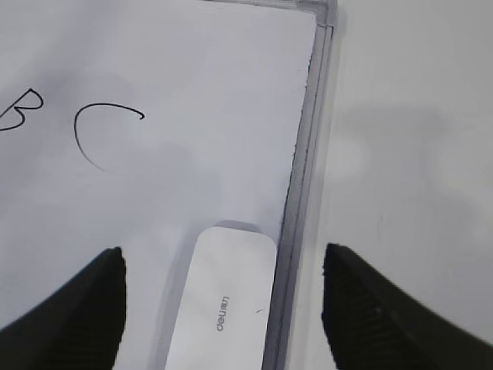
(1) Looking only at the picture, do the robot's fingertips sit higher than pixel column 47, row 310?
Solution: Yes.
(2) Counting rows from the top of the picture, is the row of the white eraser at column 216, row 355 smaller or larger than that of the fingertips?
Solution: Larger.
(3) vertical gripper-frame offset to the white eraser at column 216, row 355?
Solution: 135 mm down.
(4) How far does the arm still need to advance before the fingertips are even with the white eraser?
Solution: 97 mm.
